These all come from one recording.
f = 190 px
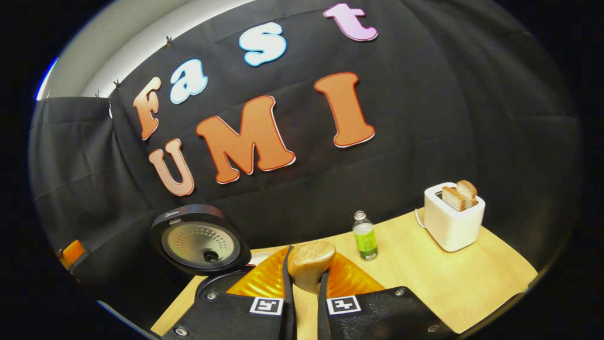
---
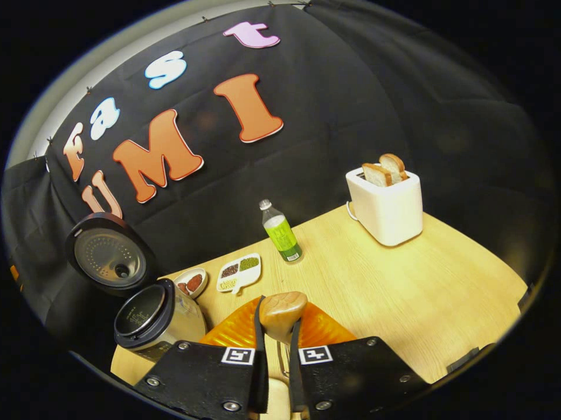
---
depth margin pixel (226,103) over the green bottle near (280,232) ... 9 cm
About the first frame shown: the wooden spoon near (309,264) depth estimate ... 10 cm
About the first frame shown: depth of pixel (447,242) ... 37 cm
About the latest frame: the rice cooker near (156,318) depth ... 23 cm
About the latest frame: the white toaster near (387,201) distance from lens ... 33 cm
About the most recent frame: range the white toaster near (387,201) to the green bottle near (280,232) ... 27 cm
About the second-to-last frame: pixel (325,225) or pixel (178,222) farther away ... pixel (325,225)
